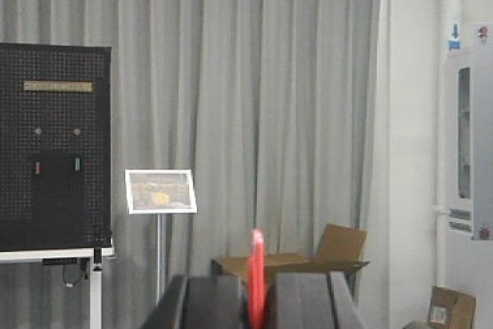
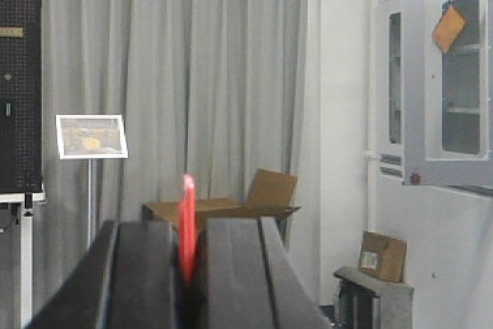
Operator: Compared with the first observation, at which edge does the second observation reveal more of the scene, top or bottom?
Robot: bottom
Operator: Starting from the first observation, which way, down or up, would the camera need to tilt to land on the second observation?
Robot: down
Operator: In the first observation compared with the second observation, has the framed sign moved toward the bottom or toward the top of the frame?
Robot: toward the bottom
